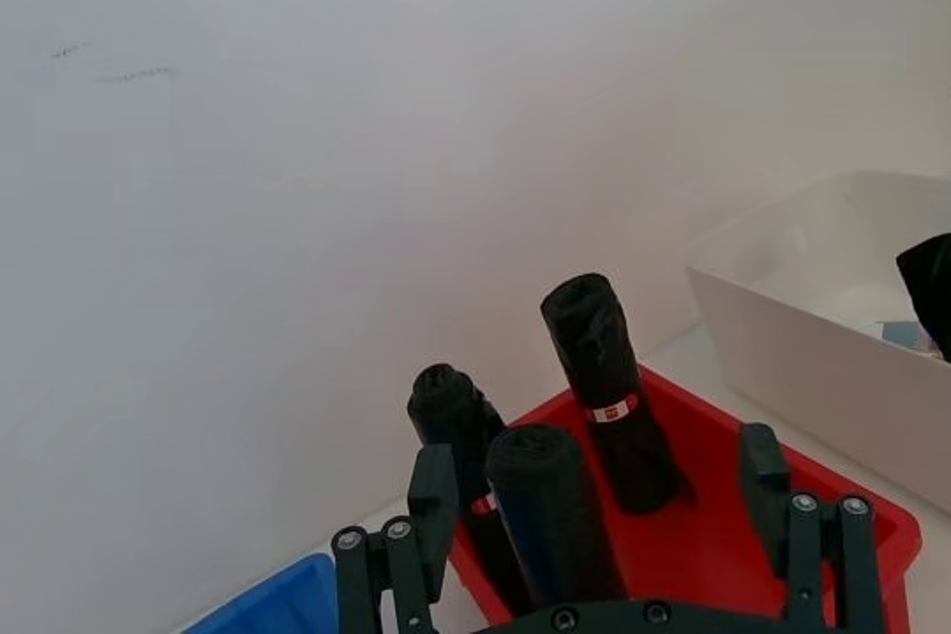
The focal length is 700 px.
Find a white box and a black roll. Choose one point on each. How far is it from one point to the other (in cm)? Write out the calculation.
White box: pixel (798, 283), depth ≈ 60.1 cm
Black roll: pixel (583, 309), depth ≈ 39.6 cm
Offset across the image ≈ 19.1 cm
Depth offset = 60.1 - 39.6 = 20.5 cm
Total distance = √(offset across the image² + depth offset²) = √(19.1² + 20.5²) = 28.0 cm
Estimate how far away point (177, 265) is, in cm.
44.2
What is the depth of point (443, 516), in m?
0.16
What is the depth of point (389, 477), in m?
0.54
